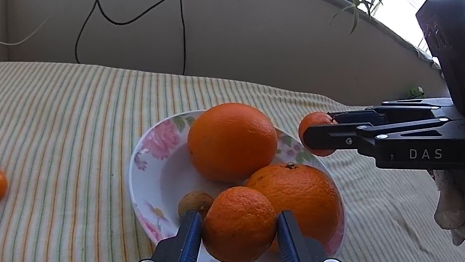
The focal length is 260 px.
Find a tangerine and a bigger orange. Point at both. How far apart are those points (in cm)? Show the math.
Tangerine: at (240, 219), depth ≈ 10.5 cm
Bigger orange: at (231, 140), depth ≈ 18.5 cm
Offset in the image plane ≈ 3.7 cm
Depth offset = 18.5 − 10.5 = 8.0 cm
Distance = √(offset in the image plane² + depth offset²) = √(3.7² + 8.0²) = 8.8 cm
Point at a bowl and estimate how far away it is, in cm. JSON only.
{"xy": [162, 172], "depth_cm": 18.8}
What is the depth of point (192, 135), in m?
0.195
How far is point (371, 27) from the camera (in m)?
0.557
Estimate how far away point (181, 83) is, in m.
0.325
